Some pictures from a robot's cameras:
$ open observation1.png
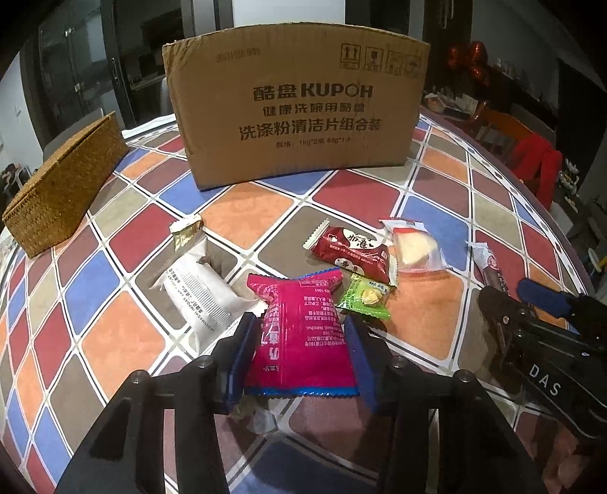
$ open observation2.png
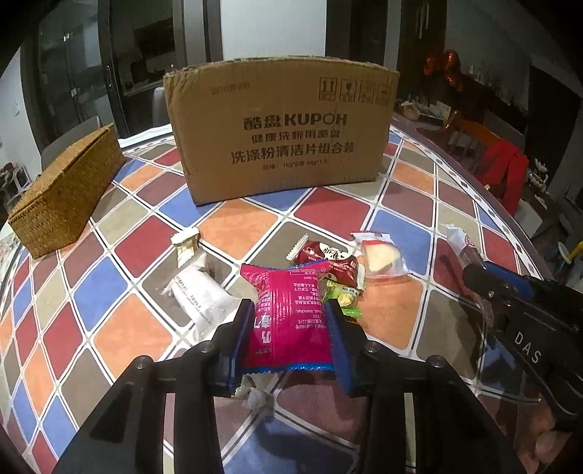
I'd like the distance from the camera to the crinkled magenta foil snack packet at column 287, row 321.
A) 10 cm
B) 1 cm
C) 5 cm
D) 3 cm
A
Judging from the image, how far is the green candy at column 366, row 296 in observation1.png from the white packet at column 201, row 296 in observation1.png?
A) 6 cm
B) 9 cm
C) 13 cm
B
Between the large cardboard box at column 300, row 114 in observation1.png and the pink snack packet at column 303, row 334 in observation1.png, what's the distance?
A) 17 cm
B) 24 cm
A
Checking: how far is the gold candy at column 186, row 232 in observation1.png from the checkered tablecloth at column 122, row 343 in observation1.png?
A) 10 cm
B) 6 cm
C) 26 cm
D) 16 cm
A
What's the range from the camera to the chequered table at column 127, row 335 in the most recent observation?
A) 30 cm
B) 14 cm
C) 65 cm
B
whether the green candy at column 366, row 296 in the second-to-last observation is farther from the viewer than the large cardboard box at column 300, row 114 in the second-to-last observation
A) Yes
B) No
B
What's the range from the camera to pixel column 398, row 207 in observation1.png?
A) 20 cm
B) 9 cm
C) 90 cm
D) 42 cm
A
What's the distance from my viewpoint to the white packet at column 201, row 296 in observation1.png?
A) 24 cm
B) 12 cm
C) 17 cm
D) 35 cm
B
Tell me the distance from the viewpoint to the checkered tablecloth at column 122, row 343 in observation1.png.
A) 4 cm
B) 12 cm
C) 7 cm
B
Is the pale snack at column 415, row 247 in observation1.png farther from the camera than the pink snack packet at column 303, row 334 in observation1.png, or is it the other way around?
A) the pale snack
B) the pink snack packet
A
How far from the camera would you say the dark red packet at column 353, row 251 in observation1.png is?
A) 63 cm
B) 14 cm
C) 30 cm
B
